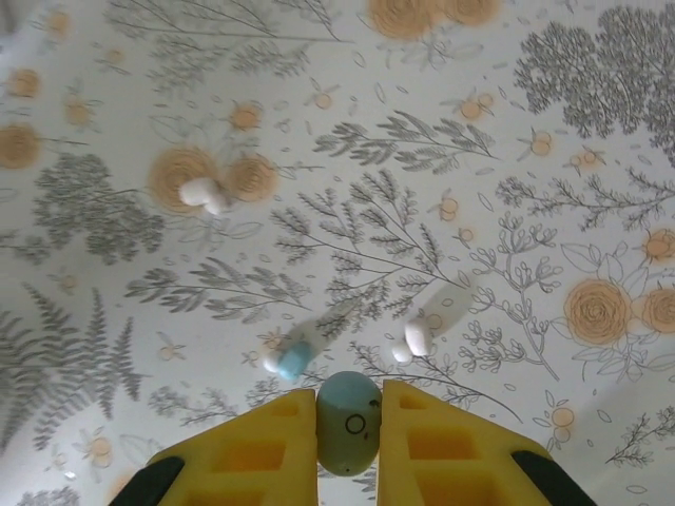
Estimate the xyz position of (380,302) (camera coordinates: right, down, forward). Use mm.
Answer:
(23, 29, 244)

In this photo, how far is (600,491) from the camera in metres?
0.238

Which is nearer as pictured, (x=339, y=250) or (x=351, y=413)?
(x=351, y=413)

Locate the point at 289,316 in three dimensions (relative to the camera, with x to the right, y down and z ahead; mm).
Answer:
(-30, 38, 245)

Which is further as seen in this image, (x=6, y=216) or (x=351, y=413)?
(x=6, y=216)

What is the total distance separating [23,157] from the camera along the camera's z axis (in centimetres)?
25.1

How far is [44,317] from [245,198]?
0.141 metres

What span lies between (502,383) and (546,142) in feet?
0.481

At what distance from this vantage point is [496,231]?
0.806ft

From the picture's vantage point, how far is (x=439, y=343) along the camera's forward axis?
243 millimetres

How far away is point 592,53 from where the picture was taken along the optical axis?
250mm

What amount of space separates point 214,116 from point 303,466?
0.232m

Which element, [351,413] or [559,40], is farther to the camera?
[559,40]

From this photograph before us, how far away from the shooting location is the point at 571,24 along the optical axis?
0.251 metres

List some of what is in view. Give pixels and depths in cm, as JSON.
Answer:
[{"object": "desk", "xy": [527, 127], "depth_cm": 24.8}, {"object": "pale-blue earbud", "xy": [349, 430], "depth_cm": 7.9}]

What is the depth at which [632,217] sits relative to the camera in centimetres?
24.5

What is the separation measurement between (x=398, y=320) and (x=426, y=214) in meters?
0.066

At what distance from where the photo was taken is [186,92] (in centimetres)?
25.1
